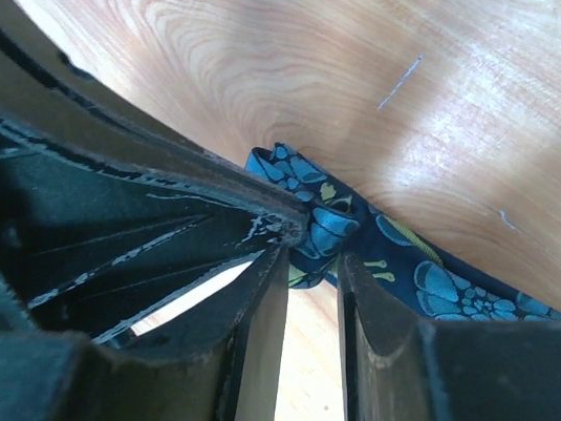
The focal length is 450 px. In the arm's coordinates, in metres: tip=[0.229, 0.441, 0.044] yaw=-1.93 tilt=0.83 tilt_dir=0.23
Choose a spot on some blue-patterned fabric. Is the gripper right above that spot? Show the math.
Blue-patterned fabric: at (452, 293)
Where the gripper would land: (351, 235)
Offset right in the image ≈ 0.044 m
Offset up in the image ≈ -0.009 m
Image right, in the arm's axes = (cos(yaw), sin(yaw)) = (cos(-1.93), sin(-1.93)) = (-0.352, -0.936)
Image up, in the arm's axes = (-sin(yaw), cos(yaw)) = (0.936, -0.352)
Move = offset right · image right + offset up · image up = 0.044 · (-0.352, -0.936) + (-0.009) · (0.936, -0.352) = (-0.024, -0.038) m
Target = tip + move = (0.229, 0.441) + (-0.024, -0.038) = (0.205, 0.403) m
Distance to move = √((-0.024)² + (-0.038)²) = 0.045 m
Lined up (within 0.02 m)? 0.045 ≥ 0.02, so no
